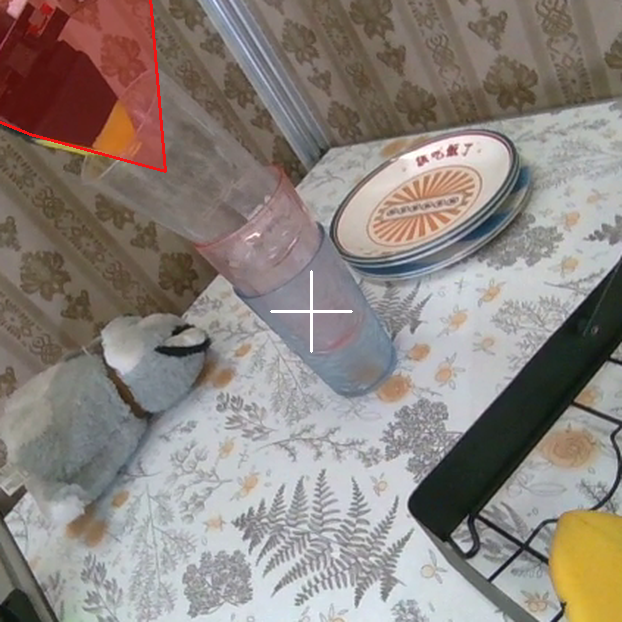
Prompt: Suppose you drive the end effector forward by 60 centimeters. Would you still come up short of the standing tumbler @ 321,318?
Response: No

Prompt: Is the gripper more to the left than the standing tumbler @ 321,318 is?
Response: Yes

